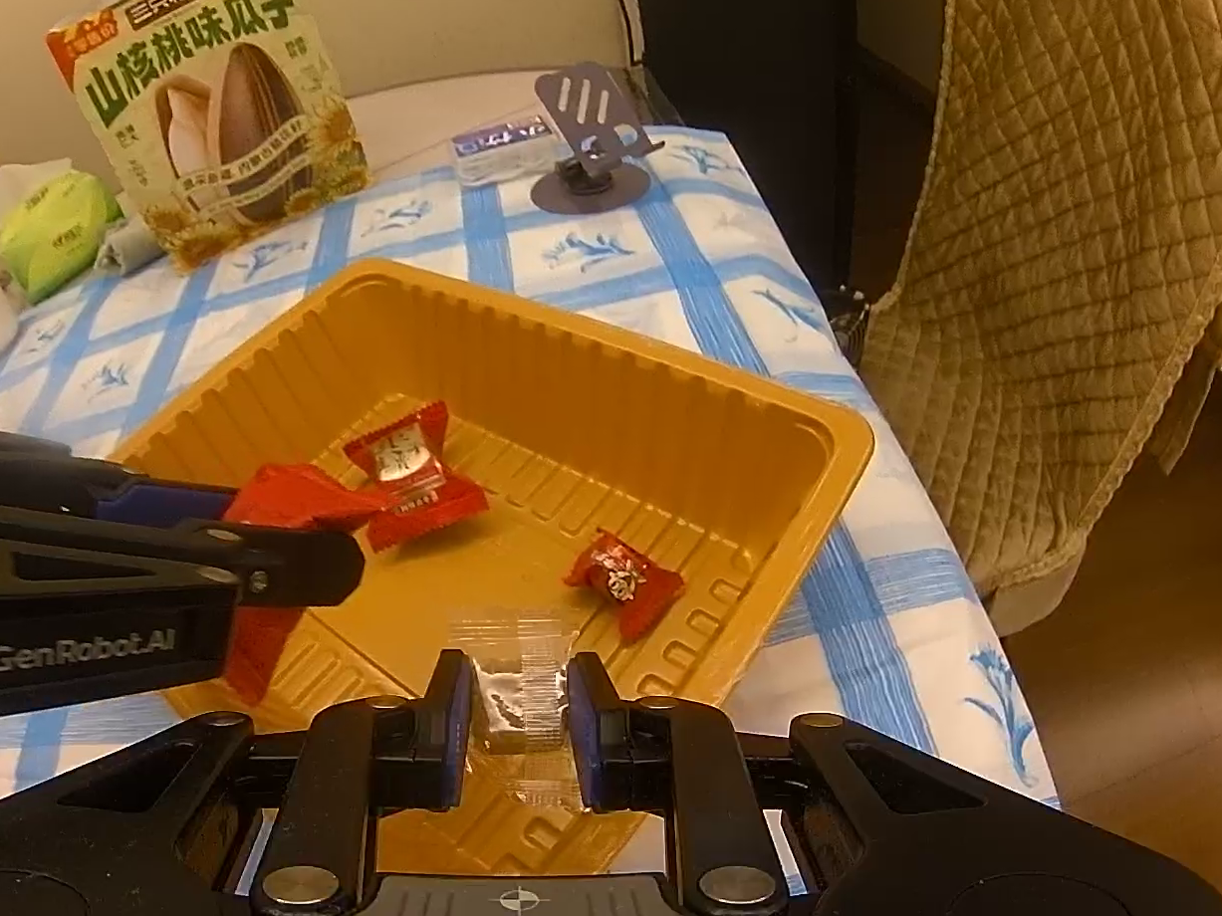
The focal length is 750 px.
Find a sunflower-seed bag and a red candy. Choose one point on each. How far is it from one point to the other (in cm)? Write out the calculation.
Sunflower-seed bag: at (207, 88), depth ≈ 47.3 cm
Red candy: at (627, 577), depth ≈ 26.8 cm
Gap across the image ≈ 43.5 cm
Depth gap = 47.3 − 26.8 = 20.5 cm
Total distance = √(gap across the image² + depth gap²) = √(43.5² + 20.5²) = 48.1 cm
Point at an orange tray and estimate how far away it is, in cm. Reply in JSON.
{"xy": [583, 425], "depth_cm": 31.6}
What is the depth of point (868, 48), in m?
2.378
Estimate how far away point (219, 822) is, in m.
0.073
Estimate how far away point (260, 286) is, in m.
0.517
